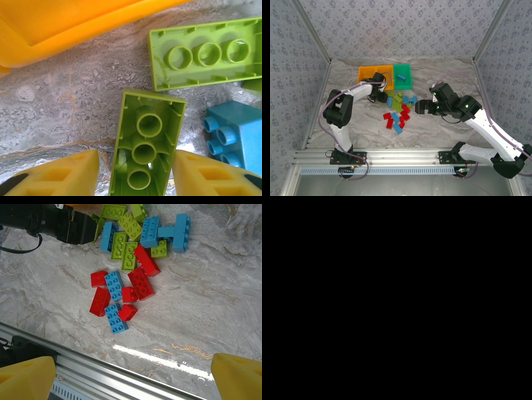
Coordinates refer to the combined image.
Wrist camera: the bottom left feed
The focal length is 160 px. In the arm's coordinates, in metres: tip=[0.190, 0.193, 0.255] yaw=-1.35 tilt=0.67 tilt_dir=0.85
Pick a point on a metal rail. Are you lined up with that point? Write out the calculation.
Metal rail: at (123, 371)
Spot straight below the gripper: (185, 328)
Gap right in the image ≈ -0.140 m
Gap up in the image ≈ -0.100 m
Image right, in the arm's axes = (cos(yaw), sin(yaw)) = (cos(-1.35), sin(-1.35)) = (0.219, -0.976)
Image up, in the arm's axes = (-sin(yaw), cos(yaw)) = (0.976, 0.219)
Move = gap right * image right + gap up * image up = -0.140 * (0.219, -0.976) + (-0.100) * (0.976, 0.219) = (-0.128, 0.115) m
New position = tip + move = (0.190, 0.193) + (-0.128, 0.115) = (0.062, 0.308) m
Length of the move = sqrt((-0.128)^2 + 0.115^2) = 0.172 m
Lined up (within 0.02 m)? 0.172 >= 0.02, so no
